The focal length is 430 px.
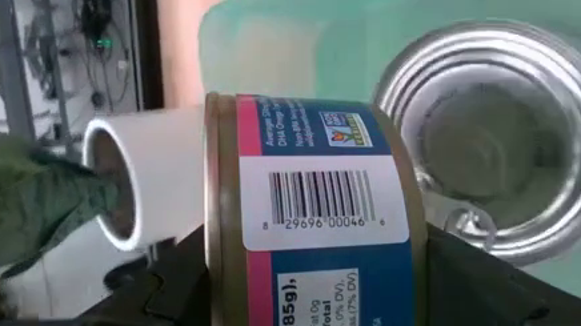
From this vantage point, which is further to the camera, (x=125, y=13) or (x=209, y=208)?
(x=125, y=13)

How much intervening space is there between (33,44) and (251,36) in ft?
9.350

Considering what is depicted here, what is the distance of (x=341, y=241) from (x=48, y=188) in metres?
0.233

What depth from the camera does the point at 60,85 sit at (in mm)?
2680

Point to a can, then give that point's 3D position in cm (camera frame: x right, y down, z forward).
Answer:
(312, 244), at (0.4, 1.5, 7.9)

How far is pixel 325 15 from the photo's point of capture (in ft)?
0.743

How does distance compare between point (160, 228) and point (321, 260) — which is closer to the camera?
point (321, 260)

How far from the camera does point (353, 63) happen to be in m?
0.220

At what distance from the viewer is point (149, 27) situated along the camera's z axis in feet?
1.150

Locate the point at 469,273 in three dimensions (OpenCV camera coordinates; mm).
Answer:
(30, 19, 74)

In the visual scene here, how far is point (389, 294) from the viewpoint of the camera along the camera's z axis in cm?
8.1

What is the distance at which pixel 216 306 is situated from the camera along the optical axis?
76 millimetres

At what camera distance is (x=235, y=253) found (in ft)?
0.252

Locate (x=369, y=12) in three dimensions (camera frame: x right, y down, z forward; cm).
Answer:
(3.8, -7.2, 20.7)

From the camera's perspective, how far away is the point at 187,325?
6.1 cm

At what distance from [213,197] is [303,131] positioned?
0.024 meters

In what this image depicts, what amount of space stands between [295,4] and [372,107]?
158 mm
